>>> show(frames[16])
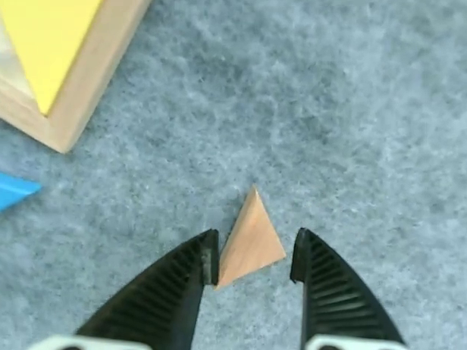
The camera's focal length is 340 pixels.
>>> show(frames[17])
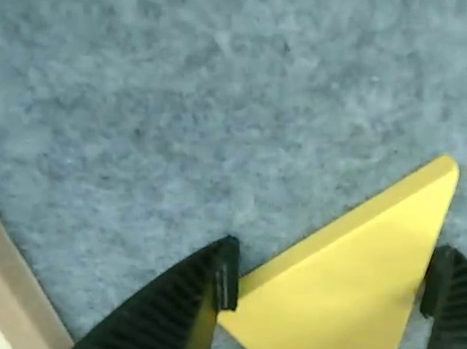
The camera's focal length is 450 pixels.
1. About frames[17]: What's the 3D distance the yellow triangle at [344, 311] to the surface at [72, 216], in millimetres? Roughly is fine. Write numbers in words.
Seventy-one millimetres
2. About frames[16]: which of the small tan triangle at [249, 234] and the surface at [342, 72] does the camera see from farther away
The small tan triangle at [249, 234]
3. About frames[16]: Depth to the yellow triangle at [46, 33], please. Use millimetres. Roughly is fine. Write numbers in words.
One hundred eight millimetres
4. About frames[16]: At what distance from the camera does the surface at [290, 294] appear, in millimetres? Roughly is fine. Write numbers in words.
One hundred fifty-seven millimetres
